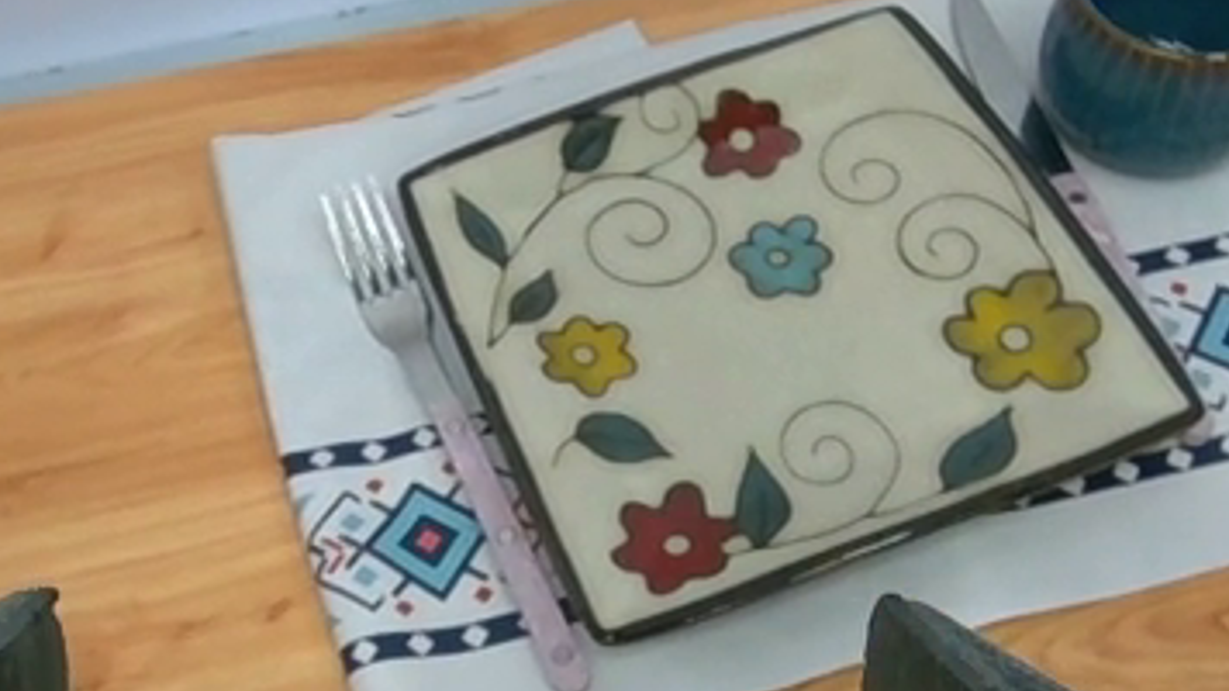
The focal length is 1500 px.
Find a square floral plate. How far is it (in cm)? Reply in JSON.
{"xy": [799, 329], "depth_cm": 51.9}
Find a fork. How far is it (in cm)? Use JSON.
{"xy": [360, 219], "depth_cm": 57.0}
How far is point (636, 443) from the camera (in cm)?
50.1
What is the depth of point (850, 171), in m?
0.551
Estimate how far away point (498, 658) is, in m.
0.478
